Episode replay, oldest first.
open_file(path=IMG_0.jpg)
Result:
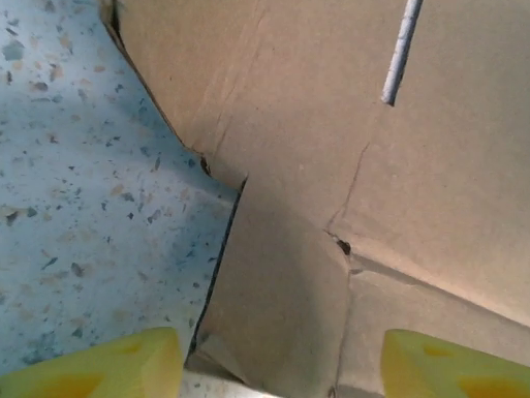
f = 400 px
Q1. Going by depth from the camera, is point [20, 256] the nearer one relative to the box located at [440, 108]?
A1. yes

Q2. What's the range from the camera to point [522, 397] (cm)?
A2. It's roughly 6.3 centimeters from the lens.

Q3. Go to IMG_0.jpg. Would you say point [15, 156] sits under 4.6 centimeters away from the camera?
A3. no

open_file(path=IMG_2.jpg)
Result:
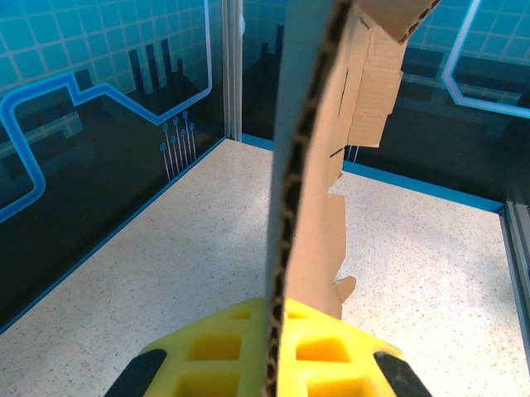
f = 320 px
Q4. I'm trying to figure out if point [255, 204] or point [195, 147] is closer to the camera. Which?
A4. Point [255, 204], by the look of it.

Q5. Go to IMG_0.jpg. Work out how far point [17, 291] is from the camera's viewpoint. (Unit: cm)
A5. About 9.2 centimeters.

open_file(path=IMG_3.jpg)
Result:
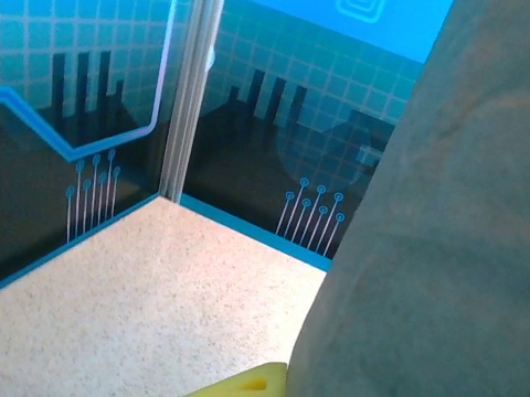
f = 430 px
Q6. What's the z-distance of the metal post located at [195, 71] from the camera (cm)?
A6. The camera is 83.3 centimeters from the metal post located at [195, 71].

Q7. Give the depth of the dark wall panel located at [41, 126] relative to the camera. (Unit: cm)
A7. It's 57.1 centimeters away.

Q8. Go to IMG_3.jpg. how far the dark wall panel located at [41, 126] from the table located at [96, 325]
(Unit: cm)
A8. Roughly 26.8 centimeters.

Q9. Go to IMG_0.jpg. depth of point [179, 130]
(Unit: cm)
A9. 10.8 centimeters.

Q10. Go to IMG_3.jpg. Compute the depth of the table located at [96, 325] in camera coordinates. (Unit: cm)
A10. I'd say 56.7 centimeters.

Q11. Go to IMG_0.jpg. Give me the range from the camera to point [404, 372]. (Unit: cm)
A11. Maybe 7.6 centimeters.

